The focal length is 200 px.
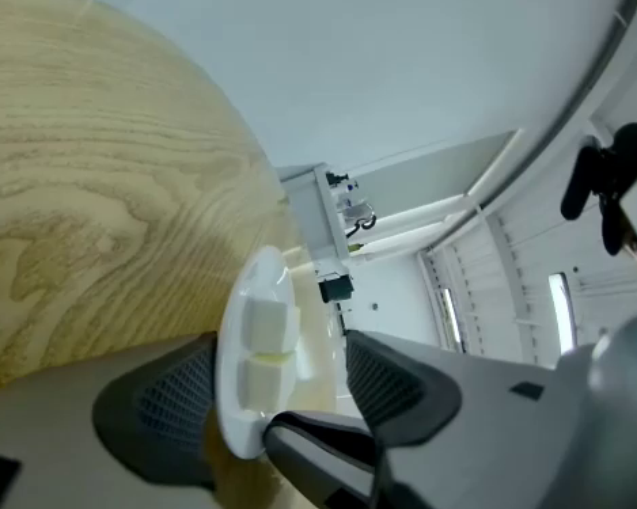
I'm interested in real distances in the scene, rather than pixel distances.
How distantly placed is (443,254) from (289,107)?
462.0cm

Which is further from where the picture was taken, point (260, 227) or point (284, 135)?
point (284, 135)

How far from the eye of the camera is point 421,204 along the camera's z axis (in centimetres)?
227.4

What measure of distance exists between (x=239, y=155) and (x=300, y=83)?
0.466 metres

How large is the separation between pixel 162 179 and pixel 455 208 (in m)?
3.102

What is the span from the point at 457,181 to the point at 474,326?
3.141 meters

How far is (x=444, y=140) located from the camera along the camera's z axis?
0.976 metres

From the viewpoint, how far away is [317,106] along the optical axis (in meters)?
0.609

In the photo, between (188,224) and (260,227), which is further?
(260,227)

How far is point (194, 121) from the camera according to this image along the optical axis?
16.3cm

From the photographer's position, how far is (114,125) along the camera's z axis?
0.244ft

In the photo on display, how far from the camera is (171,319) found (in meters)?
0.100

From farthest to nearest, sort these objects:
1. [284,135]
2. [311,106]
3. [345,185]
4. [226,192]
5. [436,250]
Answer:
[436,250]
[345,185]
[284,135]
[311,106]
[226,192]

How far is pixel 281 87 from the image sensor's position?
19.81 inches

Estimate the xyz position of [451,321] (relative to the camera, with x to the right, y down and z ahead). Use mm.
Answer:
(2898, 1471, 4062)

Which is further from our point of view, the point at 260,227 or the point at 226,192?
the point at 260,227

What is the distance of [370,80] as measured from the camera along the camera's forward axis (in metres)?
0.551

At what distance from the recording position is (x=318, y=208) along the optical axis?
987 millimetres

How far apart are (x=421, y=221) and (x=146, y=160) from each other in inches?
118.59

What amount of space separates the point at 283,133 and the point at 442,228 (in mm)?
3652

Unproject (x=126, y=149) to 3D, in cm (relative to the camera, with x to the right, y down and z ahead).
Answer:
(-11.8, -6.4, 8.5)

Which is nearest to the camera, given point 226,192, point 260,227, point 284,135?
point 226,192

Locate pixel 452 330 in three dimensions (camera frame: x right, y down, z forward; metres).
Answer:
(2.938, 1.681, 4.034)
